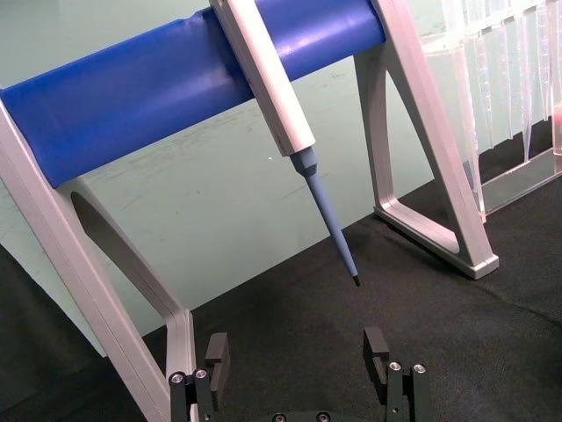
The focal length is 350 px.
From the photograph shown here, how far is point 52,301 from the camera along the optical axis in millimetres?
588

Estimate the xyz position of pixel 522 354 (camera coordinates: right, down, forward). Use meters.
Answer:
(0.157, 0.097, 0.223)

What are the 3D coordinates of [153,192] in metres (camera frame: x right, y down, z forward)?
(-0.236, -0.023, 0.632)

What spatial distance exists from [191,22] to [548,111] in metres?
0.429

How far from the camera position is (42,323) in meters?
0.571

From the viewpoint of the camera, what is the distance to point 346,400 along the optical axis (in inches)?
9.54

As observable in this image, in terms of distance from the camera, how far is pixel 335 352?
28.1cm

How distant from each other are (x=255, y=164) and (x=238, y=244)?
170mm

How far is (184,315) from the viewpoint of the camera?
0.384 m

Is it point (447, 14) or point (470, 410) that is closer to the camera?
point (470, 410)

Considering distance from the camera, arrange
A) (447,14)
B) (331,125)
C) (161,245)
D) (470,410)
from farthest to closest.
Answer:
(331,125)
(161,245)
(447,14)
(470,410)

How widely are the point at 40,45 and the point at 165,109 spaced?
17.38 inches

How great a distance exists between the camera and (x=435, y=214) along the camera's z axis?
0.396 metres

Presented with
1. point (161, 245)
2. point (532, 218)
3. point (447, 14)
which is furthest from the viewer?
point (161, 245)

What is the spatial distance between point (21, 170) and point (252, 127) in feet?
1.558

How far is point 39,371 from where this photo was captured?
0.552 meters

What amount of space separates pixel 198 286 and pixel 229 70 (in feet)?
1.861

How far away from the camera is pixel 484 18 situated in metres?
0.295

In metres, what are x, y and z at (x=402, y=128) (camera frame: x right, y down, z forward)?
(0.269, -0.172, 0.773)

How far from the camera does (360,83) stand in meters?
0.327

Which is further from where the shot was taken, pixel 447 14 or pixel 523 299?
pixel 447 14

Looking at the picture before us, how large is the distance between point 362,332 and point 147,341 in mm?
246

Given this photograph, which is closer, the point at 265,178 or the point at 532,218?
the point at 532,218
